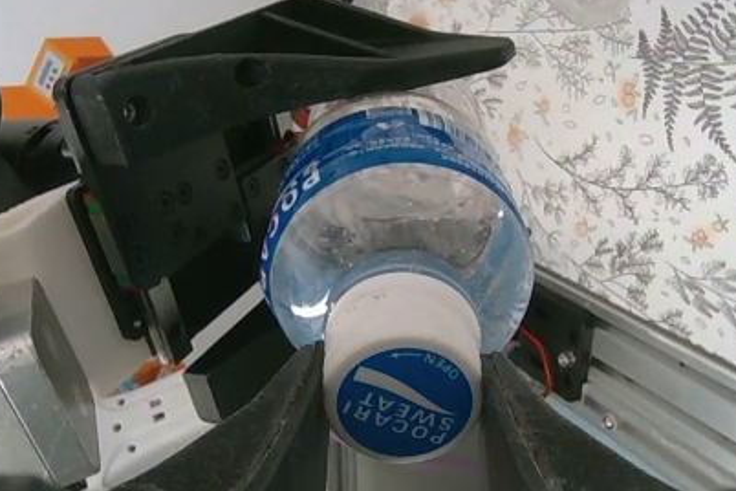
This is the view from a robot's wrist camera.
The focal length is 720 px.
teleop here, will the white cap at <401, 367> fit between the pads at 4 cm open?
Yes
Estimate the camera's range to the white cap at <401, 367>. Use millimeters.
129 mm
